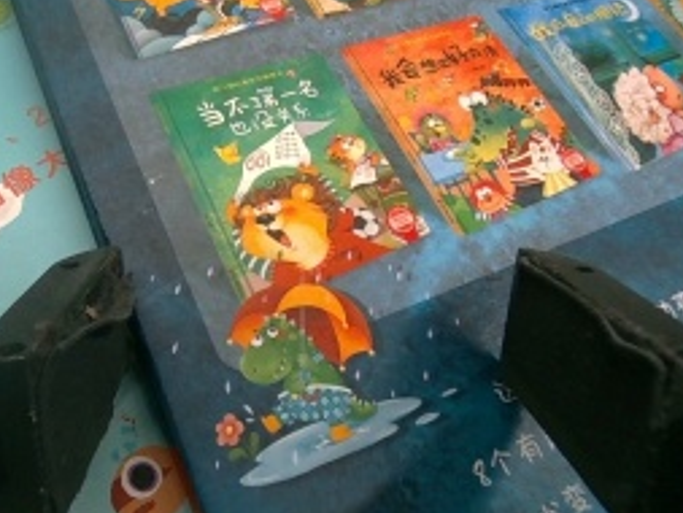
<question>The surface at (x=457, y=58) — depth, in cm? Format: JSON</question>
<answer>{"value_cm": 14.6}</answer>
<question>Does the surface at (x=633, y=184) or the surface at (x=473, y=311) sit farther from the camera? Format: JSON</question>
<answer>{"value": "surface at (x=633, y=184)"}</answer>
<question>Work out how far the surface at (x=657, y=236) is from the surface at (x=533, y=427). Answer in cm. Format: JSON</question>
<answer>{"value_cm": 5.0}</answer>
